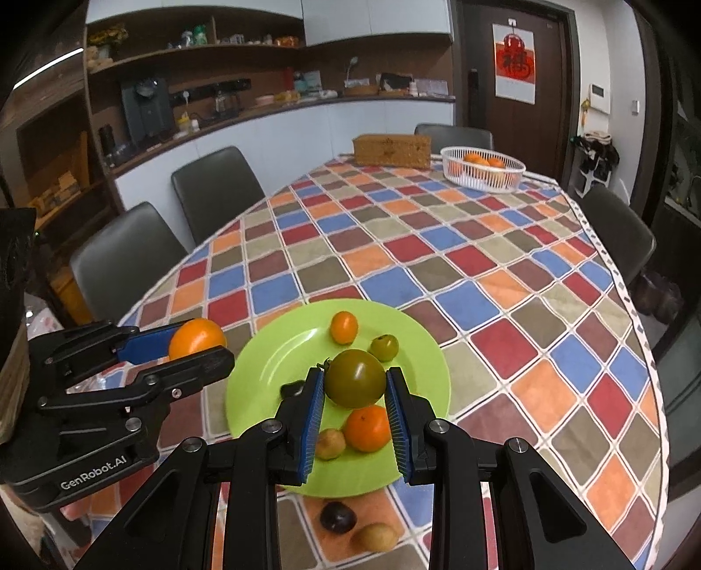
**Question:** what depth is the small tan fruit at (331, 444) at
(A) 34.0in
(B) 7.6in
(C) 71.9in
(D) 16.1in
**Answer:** (B)

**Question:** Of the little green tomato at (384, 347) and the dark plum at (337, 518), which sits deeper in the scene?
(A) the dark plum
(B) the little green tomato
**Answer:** (B)

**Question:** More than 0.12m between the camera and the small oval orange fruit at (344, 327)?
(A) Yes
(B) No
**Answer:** (A)

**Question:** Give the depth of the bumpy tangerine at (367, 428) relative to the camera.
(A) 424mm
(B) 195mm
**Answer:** (B)

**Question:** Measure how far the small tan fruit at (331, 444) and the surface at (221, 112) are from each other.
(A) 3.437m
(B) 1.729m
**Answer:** (B)

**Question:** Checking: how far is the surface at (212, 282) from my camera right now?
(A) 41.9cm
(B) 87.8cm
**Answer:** (A)

